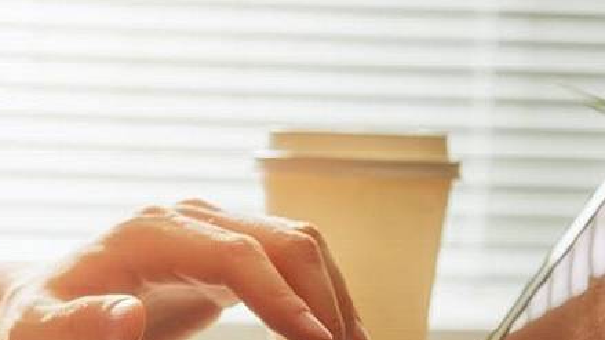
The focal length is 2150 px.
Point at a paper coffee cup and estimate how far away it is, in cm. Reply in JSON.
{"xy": [365, 238], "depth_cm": 101.5}
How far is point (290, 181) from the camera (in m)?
1.016
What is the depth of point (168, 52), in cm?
139.2
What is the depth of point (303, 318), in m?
0.875
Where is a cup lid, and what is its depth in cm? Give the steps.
Position in the image: (359, 145)
Edges: (269, 142), (448, 147)
Size in pixels = sqrt((448 - 269)^2 + (147 - 142)^2) = 179 px
Actual size: about 8.4 cm
Distance = focal length * actual size / size in pixels = 2150 * 8.4 / 179 = 100.9 cm
